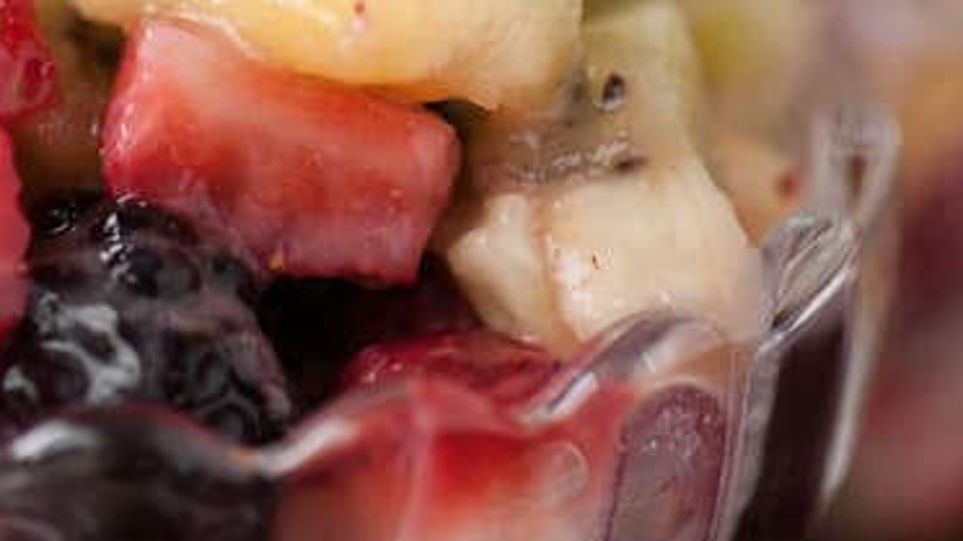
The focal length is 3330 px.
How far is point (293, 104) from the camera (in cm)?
18.5
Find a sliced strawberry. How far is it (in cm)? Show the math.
Position in the image: (275, 156)
Endpoints: (115, 91), (436, 221)
Size in the image = √((436 - 115)² + (221 - 91)²) = 346 px
True size ≈ 1.9 cm
Distance = focal length · true size / size in the image = 3330 · 1.9 / 346 = 18.3 cm
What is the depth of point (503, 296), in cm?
18.6
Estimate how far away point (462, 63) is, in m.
0.186
